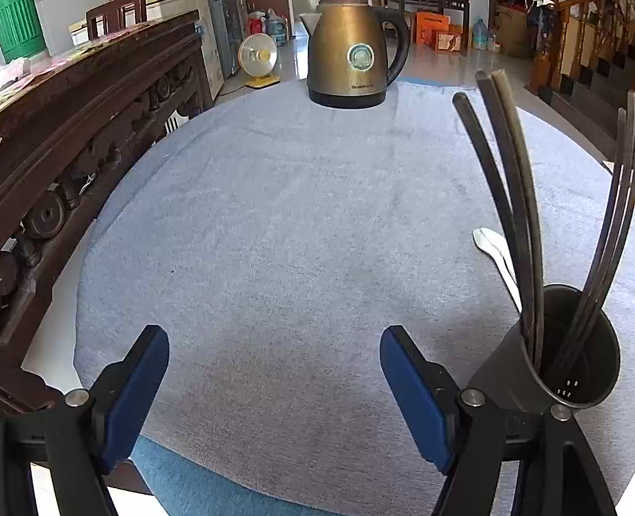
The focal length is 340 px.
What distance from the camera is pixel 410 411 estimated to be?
0.088 metres

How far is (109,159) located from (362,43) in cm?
45.1

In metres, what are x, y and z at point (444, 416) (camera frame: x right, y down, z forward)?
(0.032, 0.038, 0.071)

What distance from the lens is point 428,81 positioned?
2.196ft

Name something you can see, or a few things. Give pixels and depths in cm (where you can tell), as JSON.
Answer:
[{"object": "grey cloth", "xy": [272, 195], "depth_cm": 38.5}, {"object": "dark grey utensil holder", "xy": [551, 359]}, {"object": "green thermos", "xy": [13, 15]}, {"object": "brass kettle", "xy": [354, 47], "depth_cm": 47.7}]

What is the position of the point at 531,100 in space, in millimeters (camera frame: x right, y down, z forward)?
(1914, -1303, 2241)

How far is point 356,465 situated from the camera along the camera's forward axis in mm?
190

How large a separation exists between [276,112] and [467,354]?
0.493 metres

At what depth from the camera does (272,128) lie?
0.511 m

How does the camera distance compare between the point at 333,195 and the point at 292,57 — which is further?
the point at 292,57

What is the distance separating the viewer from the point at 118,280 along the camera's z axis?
0.986 feet

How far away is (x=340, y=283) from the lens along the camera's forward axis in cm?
29.6

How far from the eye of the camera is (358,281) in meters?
0.297

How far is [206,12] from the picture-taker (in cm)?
181.6

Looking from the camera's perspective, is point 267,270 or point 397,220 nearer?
point 267,270

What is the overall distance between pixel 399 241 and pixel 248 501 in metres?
0.263

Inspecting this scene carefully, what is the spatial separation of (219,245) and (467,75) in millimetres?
3175

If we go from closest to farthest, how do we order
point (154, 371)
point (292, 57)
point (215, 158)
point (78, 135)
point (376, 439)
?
point (154, 371) < point (376, 439) < point (78, 135) < point (215, 158) < point (292, 57)
